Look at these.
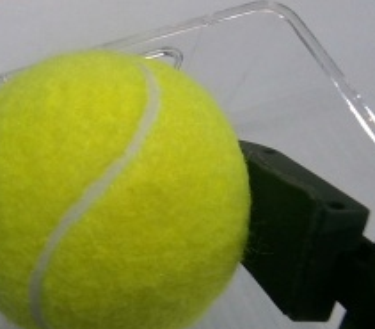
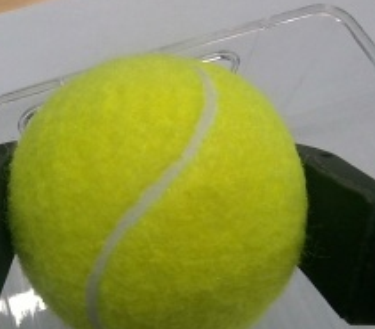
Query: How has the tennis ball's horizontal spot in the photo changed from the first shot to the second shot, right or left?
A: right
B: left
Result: A
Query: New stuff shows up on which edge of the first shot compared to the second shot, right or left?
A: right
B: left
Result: A
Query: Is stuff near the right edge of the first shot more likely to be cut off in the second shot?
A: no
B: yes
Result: B
